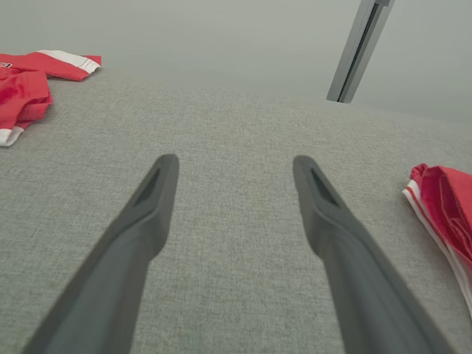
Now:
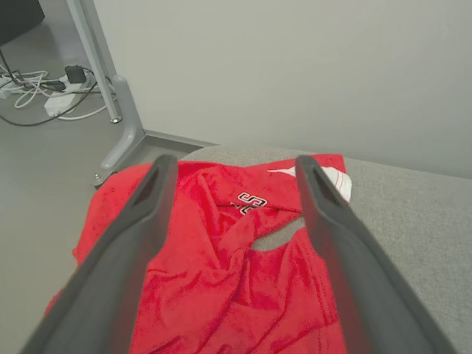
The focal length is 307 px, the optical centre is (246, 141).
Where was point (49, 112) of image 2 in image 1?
out of view
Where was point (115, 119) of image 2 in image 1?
out of view
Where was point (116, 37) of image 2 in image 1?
out of view
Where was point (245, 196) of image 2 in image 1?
out of view
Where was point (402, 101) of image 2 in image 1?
[191, 56]
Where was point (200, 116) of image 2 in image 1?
hidden
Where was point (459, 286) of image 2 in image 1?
[151, 103]
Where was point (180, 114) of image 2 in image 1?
out of view
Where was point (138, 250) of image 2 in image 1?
on the gripper
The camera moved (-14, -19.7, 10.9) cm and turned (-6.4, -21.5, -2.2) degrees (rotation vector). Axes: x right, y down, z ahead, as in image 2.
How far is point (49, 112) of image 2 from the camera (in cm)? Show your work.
Same point in image 1: out of view, so can't triangulate
Estimated depth ≈ 109.8 cm
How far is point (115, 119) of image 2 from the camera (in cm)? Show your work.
Same point in image 1: out of view, so can't triangulate
Estimated depth ≈ 102.4 cm
